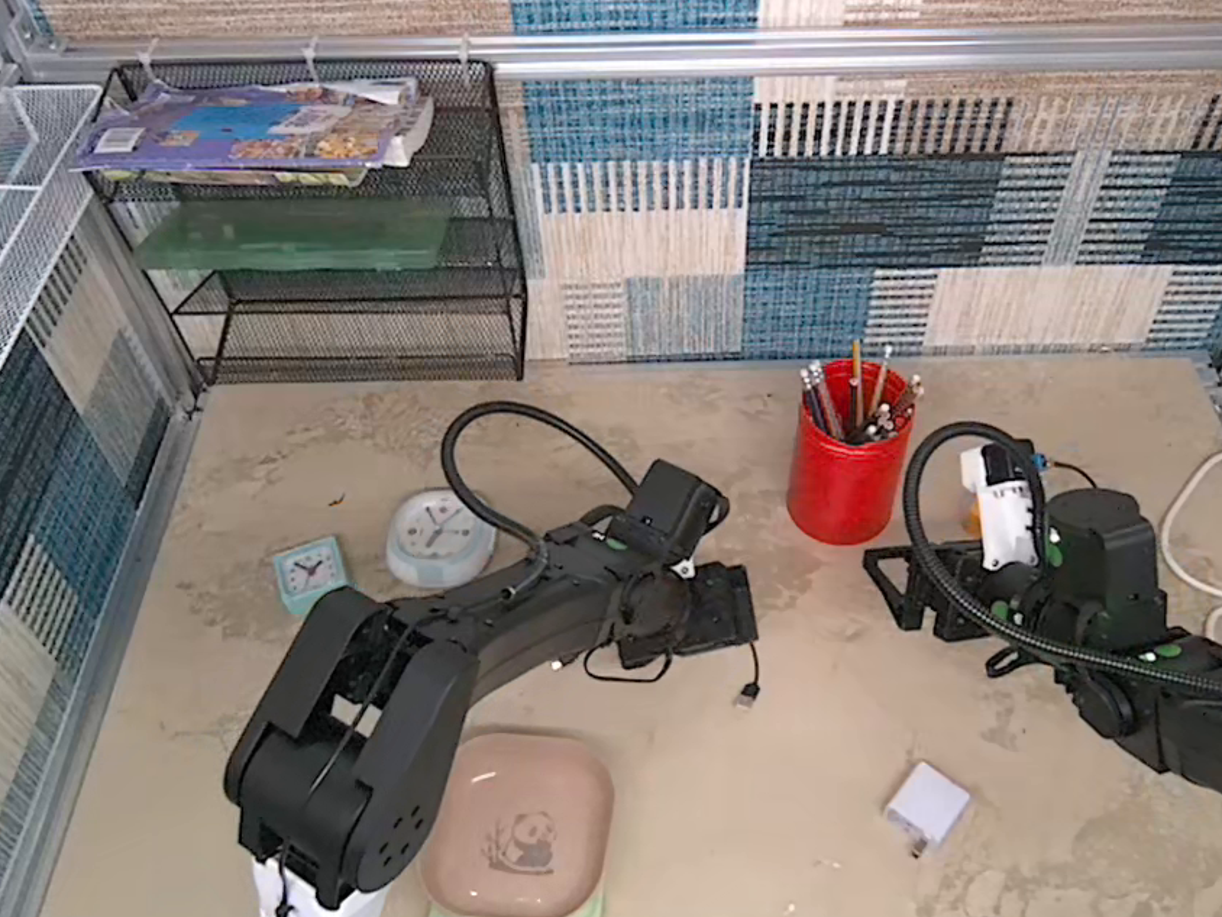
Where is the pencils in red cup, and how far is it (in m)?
(856, 412), 1.036 m
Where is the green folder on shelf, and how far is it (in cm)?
(191, 233), 101.5 cm
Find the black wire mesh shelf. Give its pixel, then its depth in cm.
(416, 262), 96.2 cm
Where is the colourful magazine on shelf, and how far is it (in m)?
(262, 126), 0.843 m
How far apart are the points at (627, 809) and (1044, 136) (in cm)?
74.1
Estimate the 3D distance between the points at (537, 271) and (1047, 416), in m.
0.575
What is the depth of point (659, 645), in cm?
86.0
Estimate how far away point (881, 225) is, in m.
1.139
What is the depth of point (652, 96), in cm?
101.8
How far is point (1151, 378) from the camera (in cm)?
123.3
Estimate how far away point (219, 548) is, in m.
1.101
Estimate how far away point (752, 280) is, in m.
1.191
